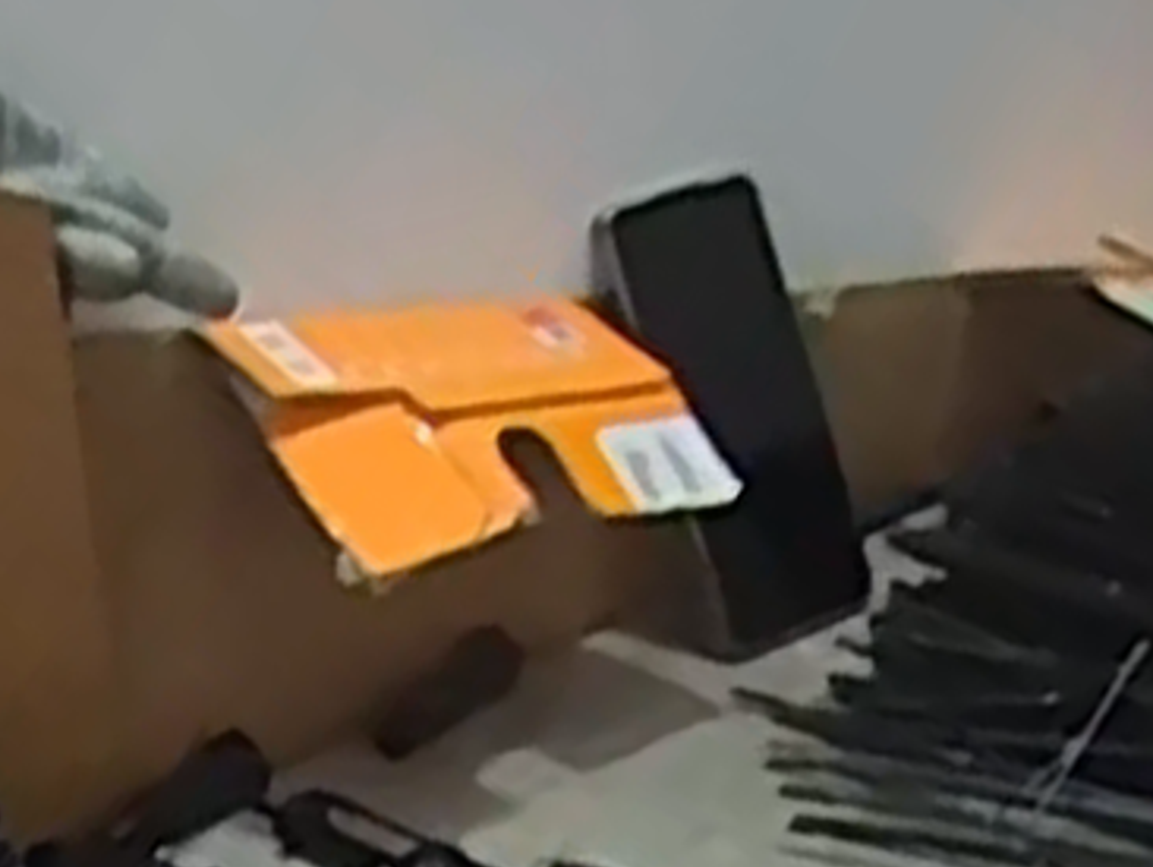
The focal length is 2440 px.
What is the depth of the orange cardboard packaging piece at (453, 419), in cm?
78.6
